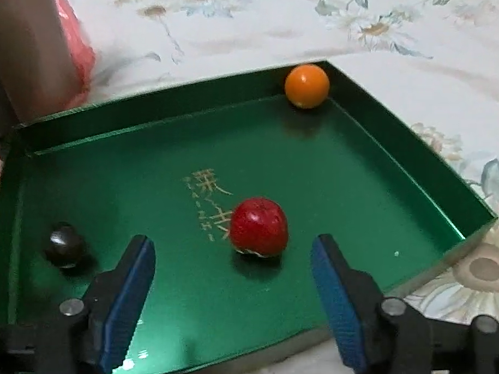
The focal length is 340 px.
Prompt: How wide is the round orange citrus fruit near x=307, y=84 from the gripper's point of view? Use a full sentence.
Response: The width across the round orange citrus fruit near x=307, y=84 works out to 4.0cm.

Prompt: Determine whether the red apple near x=258, y=222 is narrower than 5.2cm. Reply YES or NO.
Response: YES

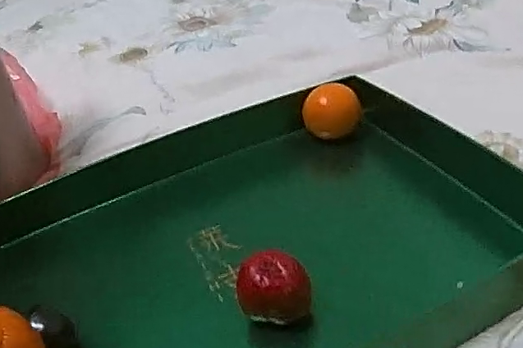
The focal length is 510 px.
Prompt: How wide is the small red apple near x=272, y=277 from the gripper's point of view? Use a full sentence.
Response: The width across the small red apple near x=272, y=277 works out to 3.2cm.

